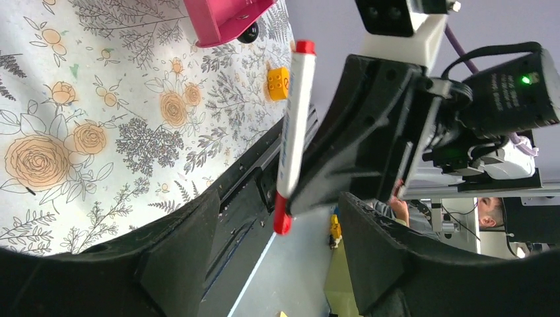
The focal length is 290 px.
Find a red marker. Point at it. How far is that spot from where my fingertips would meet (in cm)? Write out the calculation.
Where the fingertips would meet: at (277, 197), depth ≈ 14.9 cm
Red marker: at (302, 69), depth ≈ 14.8 cm
Forward = object depth − fingertip depth = 14.8 − 14.9 = -0.1 cm
Right of the fingertips ≈ 1.3 cm
Down from the fingertips ≈ -6.7 cm
Straight-line distance = √(forward² + right² + down²) = √((-0.1)² + 1.3² + (-6.7)²) = 6.8 cm
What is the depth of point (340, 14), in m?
0.680
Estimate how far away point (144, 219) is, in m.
0.281
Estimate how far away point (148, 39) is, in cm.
30.5
